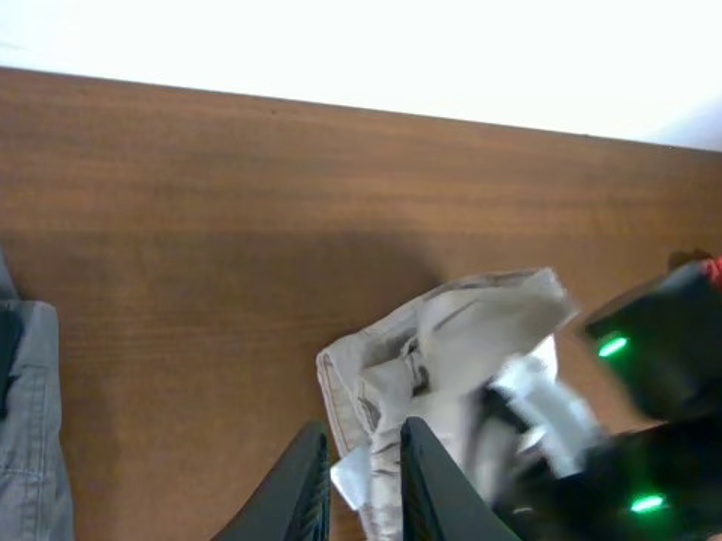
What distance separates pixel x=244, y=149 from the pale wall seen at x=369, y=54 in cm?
approximately 14.8 cm
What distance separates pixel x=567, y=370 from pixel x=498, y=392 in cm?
approximately 23.0 cm
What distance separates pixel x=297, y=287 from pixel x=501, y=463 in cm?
approximately 21.9 cm
